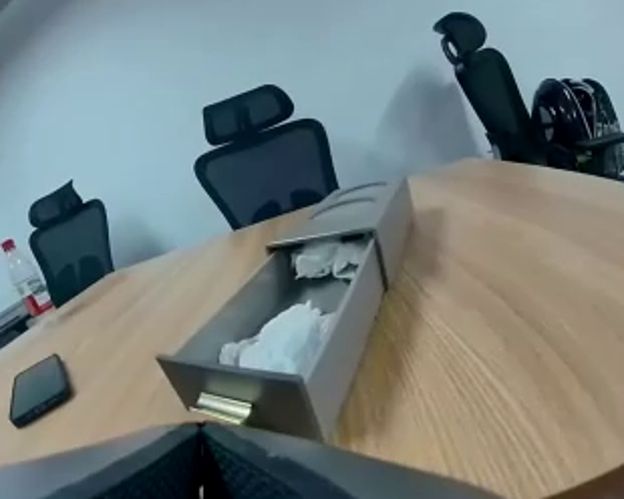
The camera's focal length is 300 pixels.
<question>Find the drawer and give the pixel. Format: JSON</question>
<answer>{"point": [306, 339]}</answer>
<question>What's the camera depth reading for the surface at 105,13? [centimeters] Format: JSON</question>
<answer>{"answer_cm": 124.1}</answer>
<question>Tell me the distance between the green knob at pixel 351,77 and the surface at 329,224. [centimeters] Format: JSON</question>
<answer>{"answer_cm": null}</answer>
